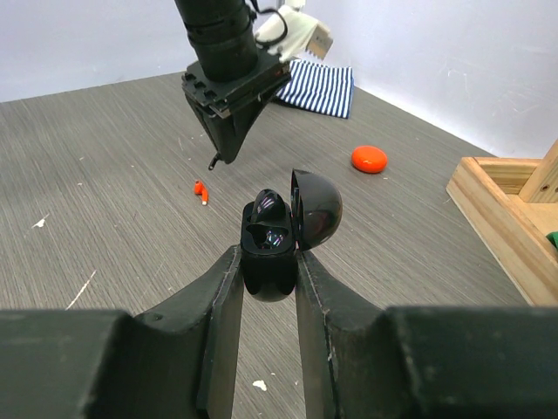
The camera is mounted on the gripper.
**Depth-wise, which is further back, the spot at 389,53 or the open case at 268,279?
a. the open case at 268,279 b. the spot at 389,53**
b.

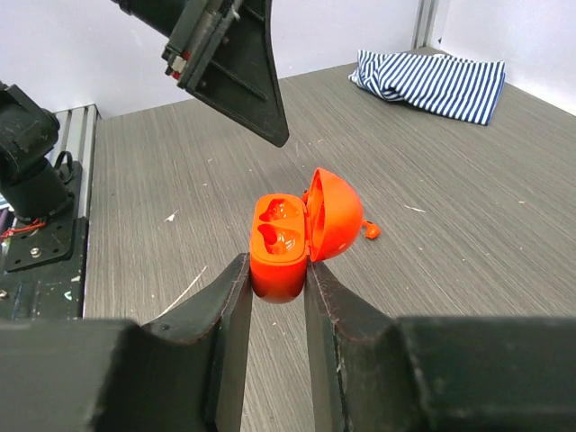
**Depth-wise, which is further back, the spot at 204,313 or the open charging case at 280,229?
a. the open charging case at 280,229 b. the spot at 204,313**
a.

